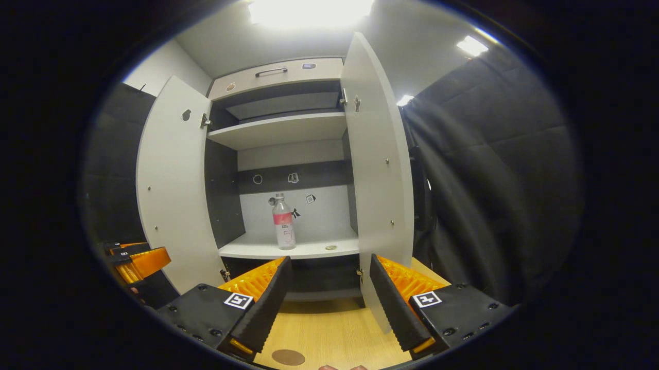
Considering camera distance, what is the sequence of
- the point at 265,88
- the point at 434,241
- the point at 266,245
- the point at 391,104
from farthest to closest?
the point at 434,241, the point at 266,245, the point at 265,88, the point at 391,104

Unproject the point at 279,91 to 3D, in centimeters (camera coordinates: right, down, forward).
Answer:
(-18.0, -38.8, 46.8)

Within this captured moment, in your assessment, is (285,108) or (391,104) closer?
(391,104)

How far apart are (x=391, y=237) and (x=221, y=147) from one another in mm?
649

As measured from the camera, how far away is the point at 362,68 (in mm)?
236

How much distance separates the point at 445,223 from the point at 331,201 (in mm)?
809

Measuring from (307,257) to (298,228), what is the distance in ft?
0.975

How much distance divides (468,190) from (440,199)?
0.779 ft

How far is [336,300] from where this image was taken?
22.59 inches

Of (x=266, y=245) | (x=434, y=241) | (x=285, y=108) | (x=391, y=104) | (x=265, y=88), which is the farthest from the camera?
(x=434, y=241)

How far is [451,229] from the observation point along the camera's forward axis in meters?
0.829

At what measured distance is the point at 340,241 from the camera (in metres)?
0.581

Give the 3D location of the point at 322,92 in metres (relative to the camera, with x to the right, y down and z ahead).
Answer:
(-0.029, -0.410, 0.521)

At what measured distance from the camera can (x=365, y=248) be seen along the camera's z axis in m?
0.410

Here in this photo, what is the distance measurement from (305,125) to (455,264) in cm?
120.5

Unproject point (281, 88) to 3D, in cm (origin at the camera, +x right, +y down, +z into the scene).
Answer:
(-16.4, -38.6, 44.4)

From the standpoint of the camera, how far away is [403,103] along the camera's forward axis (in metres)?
1.223

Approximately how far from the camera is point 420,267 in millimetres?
740

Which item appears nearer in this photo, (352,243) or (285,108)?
(352,243)

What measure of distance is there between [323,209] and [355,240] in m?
0.248

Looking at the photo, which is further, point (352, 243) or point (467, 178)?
point (467, 178)

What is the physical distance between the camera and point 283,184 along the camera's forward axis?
2.393ft

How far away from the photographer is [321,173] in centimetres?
74.9
